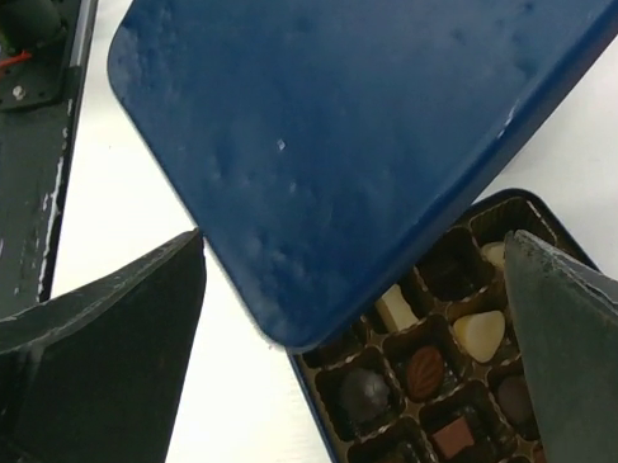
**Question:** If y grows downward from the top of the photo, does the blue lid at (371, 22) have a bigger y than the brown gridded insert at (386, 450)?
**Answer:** no

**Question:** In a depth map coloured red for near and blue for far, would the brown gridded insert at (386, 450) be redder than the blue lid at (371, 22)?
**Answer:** no

